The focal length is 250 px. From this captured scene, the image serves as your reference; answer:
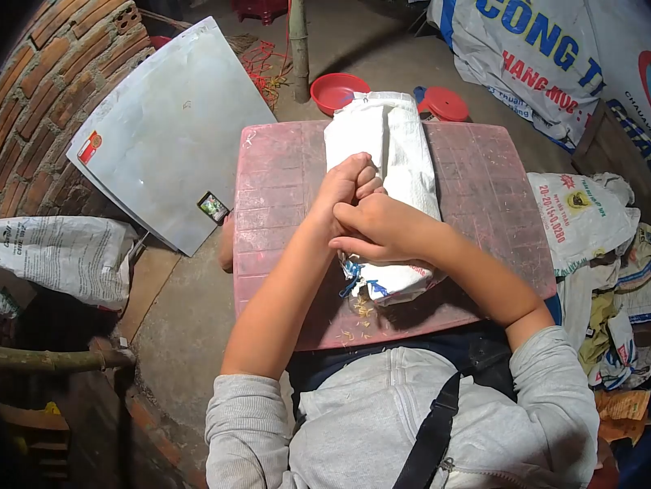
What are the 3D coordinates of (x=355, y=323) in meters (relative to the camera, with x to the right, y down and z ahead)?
(0.042, 0.115, 0.352)

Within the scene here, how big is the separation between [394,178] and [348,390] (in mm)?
300

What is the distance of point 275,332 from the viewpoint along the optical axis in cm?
27.5

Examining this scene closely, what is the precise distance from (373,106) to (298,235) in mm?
249

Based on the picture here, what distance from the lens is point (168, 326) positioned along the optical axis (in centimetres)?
77.9

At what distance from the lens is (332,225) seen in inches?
12.09

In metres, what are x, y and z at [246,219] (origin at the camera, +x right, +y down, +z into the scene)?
(-0.130, -0.040, 0.395)

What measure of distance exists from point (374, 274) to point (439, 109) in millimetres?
919

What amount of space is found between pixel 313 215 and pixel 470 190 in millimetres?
313

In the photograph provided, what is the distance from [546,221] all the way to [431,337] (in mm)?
900

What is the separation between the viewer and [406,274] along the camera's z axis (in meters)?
0.29

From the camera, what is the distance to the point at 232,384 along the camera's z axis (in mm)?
247

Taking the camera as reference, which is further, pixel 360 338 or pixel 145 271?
pixel 145 271

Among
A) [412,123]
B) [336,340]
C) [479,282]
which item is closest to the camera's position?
[479,282]

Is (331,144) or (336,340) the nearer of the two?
(336,340)

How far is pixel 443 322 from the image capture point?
0.35 m

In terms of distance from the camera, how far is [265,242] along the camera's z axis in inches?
15.19

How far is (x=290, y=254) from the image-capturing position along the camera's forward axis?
302mm

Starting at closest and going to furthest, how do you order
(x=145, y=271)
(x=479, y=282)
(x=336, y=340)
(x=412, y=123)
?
1. (x=479, y=282)
2. (x=336, y=340)
3. (x=412, y=123)
4. (x=145, y=271)

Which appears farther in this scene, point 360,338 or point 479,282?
point 360,338

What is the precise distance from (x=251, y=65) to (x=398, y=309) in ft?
4.58

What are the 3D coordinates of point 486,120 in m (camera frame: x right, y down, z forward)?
(0.930, -0.732, 1.109)

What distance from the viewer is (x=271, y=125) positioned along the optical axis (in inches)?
17.65
